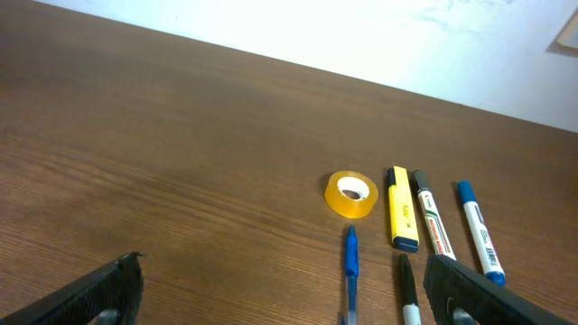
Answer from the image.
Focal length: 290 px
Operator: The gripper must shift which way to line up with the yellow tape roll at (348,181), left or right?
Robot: For the yellow tape roll at (348,181), it's right.
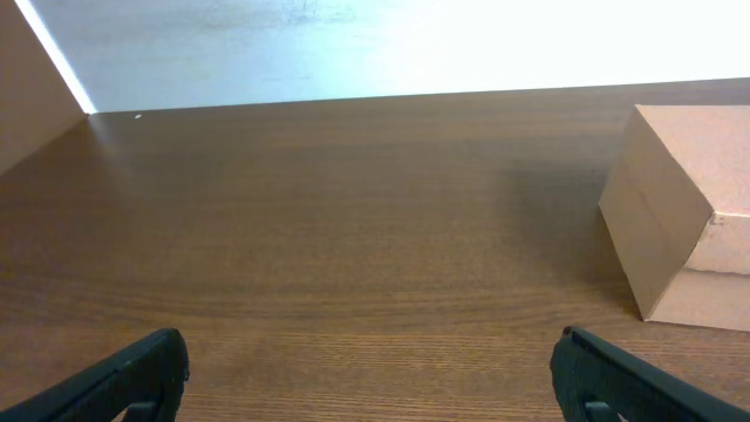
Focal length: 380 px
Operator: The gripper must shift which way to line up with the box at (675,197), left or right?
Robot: For the box at (675,197), it's right.
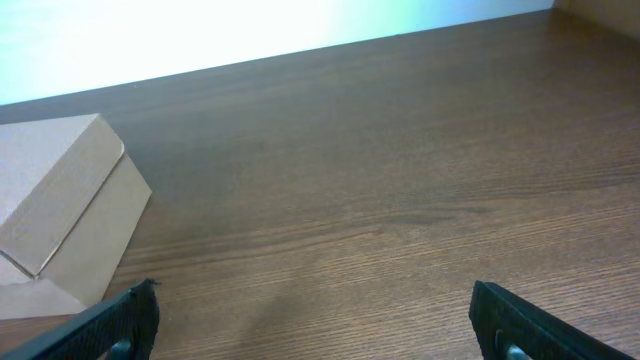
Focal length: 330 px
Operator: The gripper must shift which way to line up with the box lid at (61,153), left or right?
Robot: For the box lid at (61,153), it's left.
